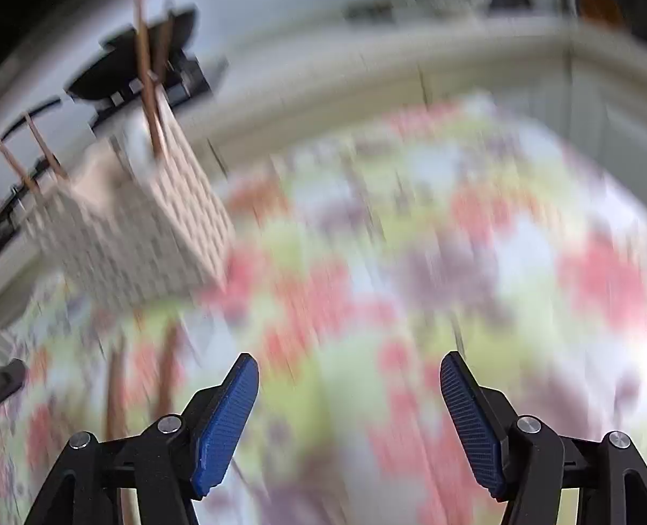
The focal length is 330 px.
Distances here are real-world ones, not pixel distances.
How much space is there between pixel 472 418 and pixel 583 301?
0.462ft

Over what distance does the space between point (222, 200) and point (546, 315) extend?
335 millimetres

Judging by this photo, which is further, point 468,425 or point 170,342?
point 170,342

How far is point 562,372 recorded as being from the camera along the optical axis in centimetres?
13.5

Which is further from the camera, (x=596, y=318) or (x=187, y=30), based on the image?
(x=187, y=30)

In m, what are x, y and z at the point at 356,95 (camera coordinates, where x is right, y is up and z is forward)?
(0.038, 0.211, 0.378)

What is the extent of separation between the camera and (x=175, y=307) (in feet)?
0.87

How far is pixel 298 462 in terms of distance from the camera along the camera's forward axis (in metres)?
0.15

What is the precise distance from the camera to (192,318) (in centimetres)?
25.0

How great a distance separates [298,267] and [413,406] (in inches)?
5.35

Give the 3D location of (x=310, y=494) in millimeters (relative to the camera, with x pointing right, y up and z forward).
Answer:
(-9, -117, 138)

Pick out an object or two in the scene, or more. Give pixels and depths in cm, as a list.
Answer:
- cloth [455,272]: 20.2 cm
- basket [144,234]: 20.9 cm

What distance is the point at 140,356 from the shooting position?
24.1 centimetres

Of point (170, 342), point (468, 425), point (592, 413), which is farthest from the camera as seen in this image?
point (170, 342)

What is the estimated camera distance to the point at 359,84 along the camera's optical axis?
36.4cm

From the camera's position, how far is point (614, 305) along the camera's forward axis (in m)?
0.14

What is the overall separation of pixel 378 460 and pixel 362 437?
0.050 ft

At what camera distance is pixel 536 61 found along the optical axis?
37.3 cm
